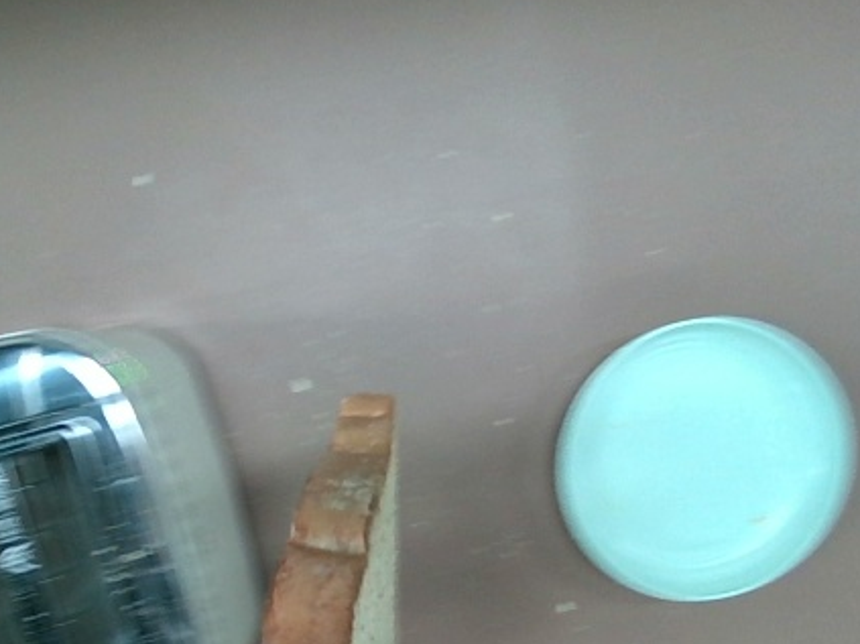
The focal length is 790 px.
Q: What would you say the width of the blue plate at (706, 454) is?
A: 0.205m
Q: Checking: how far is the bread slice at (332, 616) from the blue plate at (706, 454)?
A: 0.472m
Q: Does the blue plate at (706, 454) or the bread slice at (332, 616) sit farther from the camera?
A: The blue plate
